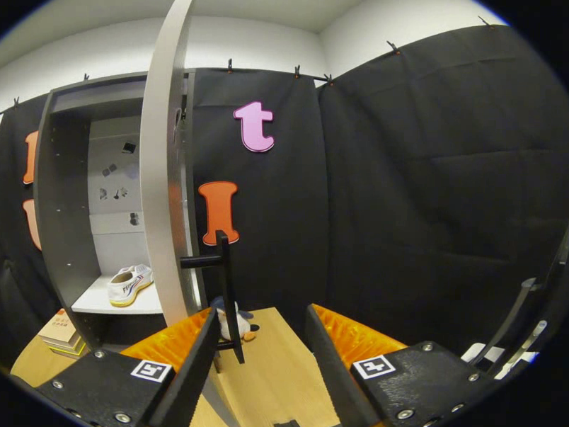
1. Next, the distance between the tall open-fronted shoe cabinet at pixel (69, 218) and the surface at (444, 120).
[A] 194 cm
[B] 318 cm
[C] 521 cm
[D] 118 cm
D
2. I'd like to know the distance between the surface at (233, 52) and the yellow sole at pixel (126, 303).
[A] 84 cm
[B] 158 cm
B
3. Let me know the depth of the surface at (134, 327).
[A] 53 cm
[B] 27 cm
A
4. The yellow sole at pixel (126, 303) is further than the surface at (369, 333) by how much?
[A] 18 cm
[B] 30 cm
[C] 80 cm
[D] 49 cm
B
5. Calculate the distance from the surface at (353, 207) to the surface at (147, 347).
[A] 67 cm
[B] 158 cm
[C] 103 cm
C
